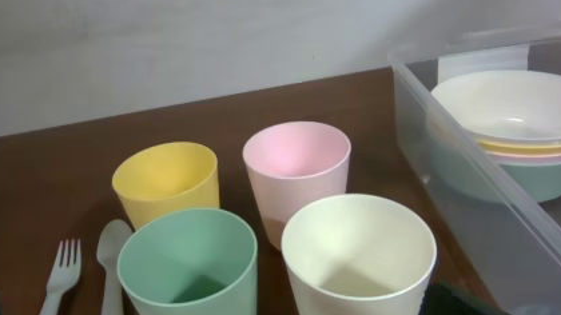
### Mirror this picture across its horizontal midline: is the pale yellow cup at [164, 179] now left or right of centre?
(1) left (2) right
1

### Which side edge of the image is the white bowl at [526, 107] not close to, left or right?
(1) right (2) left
2

